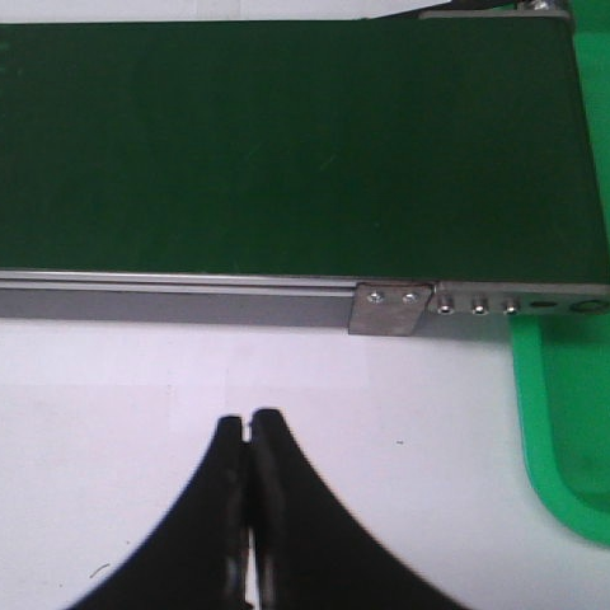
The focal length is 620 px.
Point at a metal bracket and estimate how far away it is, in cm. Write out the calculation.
Position in the image: (385, 308)
Endpoints: (352, 310), (423, 310)
Span in pixels = 423 - 352 = 71 px
Real span ≈ 3.4 cm
Depth = focal length · real span / span in pixels = 620 · 3.4 / 71 = 29.7 cm
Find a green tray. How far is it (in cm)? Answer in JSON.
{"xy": [586, 371], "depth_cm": 33.0}
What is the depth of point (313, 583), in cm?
6.4
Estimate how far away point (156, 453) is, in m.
0.331
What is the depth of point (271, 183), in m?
0.306
